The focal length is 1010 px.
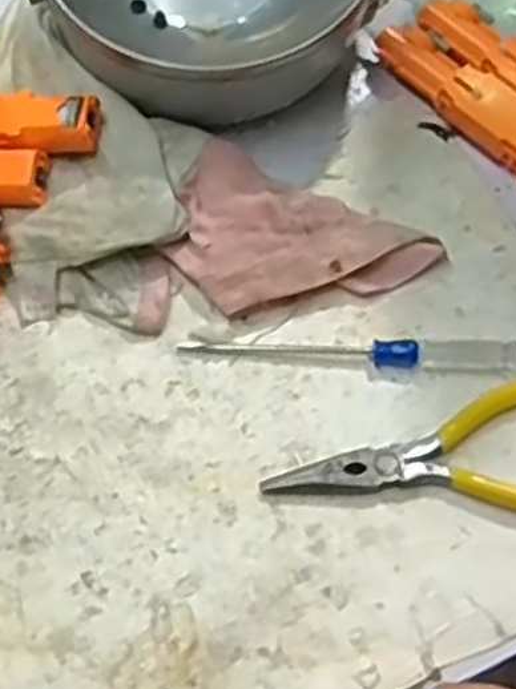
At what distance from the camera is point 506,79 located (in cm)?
43.1

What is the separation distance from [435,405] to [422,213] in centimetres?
8.3

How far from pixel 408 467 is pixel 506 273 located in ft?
0.309

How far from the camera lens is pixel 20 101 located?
1.333 ft

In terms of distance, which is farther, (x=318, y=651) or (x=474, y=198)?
(x=474, y=198)

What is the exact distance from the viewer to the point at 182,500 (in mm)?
373

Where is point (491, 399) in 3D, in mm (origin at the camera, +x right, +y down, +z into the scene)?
(85, 19, 385)

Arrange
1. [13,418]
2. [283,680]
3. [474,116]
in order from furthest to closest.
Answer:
1. [474,116]
2. [13,418]
3. [283,680]

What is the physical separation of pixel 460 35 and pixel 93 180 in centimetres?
17.4

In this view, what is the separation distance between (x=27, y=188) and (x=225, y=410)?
0.388 ft

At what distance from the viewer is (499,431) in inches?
15.21

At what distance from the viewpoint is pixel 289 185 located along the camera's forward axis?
42.7cm

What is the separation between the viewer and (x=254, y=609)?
0.358m

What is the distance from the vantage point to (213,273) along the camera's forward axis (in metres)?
0.398

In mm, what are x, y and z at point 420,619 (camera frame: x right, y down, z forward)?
(54, 91, 357)

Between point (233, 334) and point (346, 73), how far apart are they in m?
0.138

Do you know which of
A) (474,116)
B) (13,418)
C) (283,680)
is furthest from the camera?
(474,116)

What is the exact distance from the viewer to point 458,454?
0.379m

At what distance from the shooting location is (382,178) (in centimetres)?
42.9

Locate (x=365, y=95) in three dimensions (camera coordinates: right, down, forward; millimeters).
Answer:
(48, -111, 448)

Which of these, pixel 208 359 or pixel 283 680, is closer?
pixel 283 680

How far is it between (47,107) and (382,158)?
0.144 m
